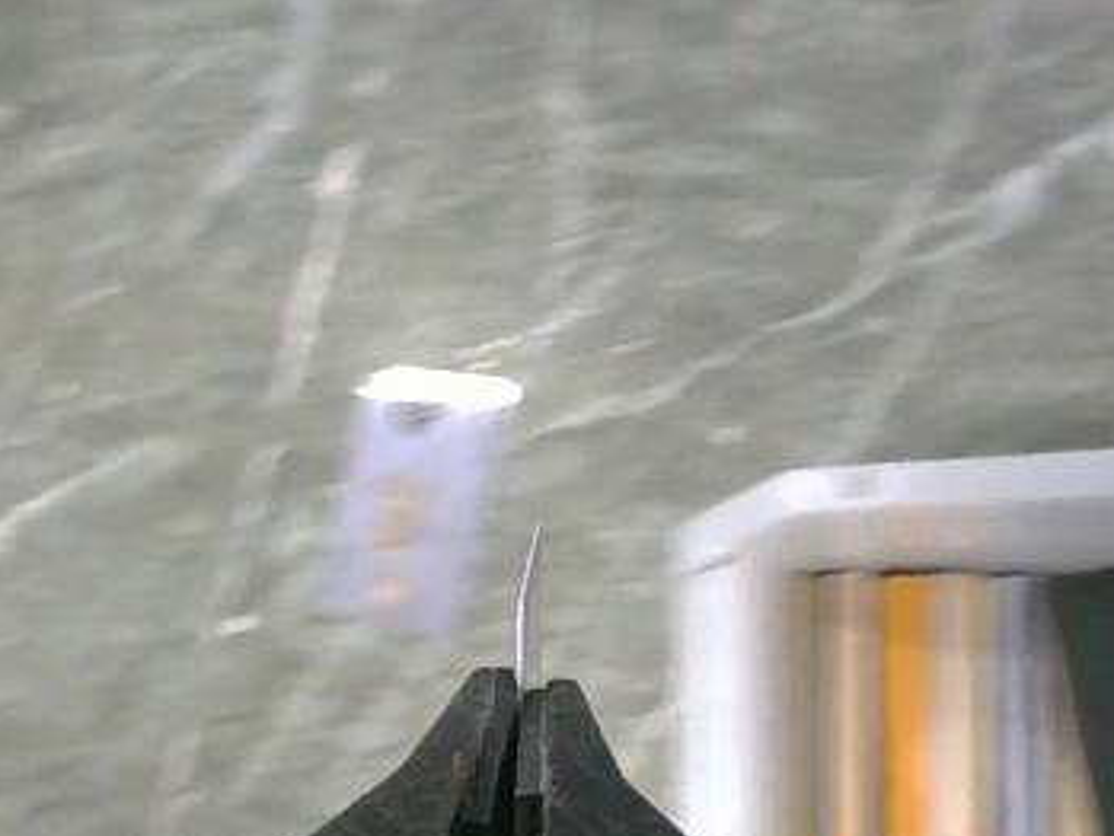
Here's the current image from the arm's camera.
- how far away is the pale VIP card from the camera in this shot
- 417 millimeters
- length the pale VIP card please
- 86 millimeters
